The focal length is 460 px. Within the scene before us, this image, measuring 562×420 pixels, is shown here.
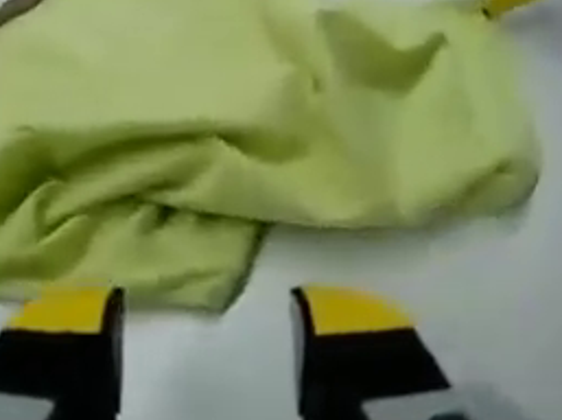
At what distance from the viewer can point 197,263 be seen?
0.558ft

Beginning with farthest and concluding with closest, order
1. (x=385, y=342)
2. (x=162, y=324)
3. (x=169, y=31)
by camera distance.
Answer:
1. (x=169, y=31)
2. (x=162, y=324)
3. (x=385, y=342)

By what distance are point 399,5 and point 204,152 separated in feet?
0.565

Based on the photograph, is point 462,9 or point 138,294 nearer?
point 138,294

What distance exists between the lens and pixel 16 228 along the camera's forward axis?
0.544 ft

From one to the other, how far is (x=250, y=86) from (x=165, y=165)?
0.048 metres

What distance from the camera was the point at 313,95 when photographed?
0.181 metres

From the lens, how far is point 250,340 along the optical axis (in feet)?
0.533

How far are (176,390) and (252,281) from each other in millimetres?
50

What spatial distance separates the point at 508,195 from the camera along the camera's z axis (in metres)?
0.183

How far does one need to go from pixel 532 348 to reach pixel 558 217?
0.064 m

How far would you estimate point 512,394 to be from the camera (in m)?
0.146

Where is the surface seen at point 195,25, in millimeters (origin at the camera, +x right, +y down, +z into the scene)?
(-49, -108, 253)

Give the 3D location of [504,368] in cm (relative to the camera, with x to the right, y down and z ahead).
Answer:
(8.4, 6.3, 15.2)

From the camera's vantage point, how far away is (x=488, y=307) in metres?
0.166

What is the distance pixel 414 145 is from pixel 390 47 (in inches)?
1.89

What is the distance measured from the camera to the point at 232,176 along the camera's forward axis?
173 millimetres

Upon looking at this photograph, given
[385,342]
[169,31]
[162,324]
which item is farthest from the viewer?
[169,31]

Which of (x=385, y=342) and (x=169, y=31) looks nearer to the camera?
(x=385, y=342)

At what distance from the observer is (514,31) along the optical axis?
26.3 cm

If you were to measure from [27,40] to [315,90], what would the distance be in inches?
7.81

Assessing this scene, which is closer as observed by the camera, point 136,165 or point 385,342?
point 385,342

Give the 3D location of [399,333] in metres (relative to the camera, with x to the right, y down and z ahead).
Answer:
(0.027, 0.029, 0.101)
